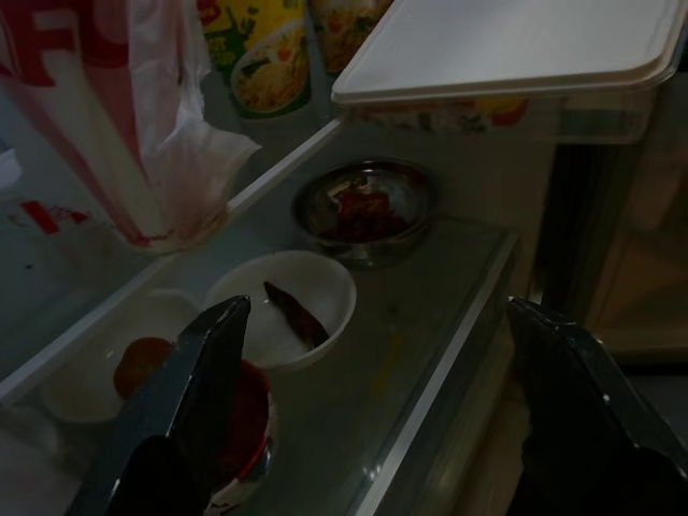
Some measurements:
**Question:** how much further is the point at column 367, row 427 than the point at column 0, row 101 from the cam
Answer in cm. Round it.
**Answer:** Around 22 centimetres deeper.

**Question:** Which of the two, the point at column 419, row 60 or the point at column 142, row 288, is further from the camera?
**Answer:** The point at column 419, row 60 is more distant.

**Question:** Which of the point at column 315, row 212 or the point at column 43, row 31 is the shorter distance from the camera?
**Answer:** That would be the point at column 43, row 31.

